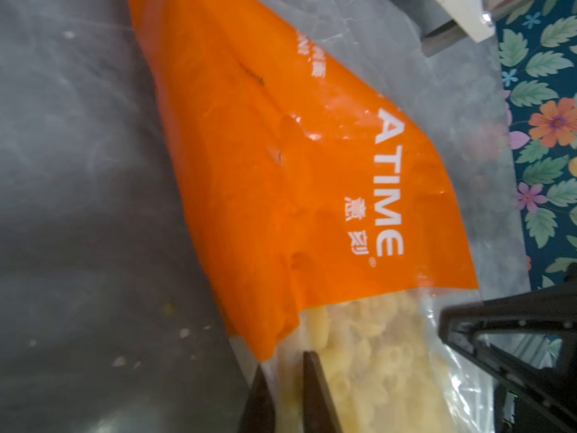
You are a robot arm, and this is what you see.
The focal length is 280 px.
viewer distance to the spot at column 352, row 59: 24 cm
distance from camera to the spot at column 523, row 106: 58 cm
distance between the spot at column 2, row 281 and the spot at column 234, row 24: 12 cm
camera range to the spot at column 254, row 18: 11 cm
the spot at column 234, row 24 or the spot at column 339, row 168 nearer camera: the spot at column 234, row 24
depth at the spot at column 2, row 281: 10 cm
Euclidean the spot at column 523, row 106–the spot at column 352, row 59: 57 cm
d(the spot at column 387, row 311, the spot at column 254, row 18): 13 cm
